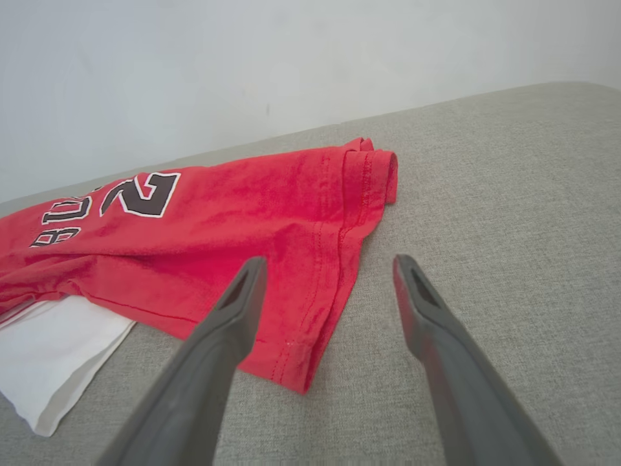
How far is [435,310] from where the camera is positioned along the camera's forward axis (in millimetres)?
82

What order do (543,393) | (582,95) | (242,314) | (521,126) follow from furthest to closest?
(582,95) → (521,126) → (543,393) → (242,314)

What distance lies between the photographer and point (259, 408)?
15.6cm

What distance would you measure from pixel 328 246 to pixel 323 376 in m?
0.080

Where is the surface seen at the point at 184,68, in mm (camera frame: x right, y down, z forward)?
(-206, -269, 556)

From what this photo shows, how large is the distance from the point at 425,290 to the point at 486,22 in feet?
1.871

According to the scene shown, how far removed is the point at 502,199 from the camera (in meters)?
0.216

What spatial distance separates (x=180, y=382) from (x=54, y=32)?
69.8 centimetres

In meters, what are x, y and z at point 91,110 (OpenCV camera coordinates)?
(-0.389, -0.216, 0.606)

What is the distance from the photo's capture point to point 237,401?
161 mm

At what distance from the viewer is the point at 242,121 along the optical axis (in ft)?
1.958

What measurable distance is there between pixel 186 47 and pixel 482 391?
0.624 m

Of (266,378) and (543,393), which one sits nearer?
(543,393)

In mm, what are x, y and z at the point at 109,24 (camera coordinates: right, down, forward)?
(-310, -322, 526)

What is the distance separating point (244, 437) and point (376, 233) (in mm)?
145

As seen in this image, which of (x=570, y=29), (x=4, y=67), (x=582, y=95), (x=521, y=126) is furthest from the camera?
(x=4, y=67)

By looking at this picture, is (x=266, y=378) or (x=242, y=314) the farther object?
(x=266, y=378)

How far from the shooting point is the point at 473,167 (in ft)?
0.833

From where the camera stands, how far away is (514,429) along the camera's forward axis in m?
0.050

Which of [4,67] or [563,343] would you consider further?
[4,67]

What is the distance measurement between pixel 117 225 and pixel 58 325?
0.082 m

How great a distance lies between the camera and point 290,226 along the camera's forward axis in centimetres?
21.5

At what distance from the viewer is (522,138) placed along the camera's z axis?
0.897ft
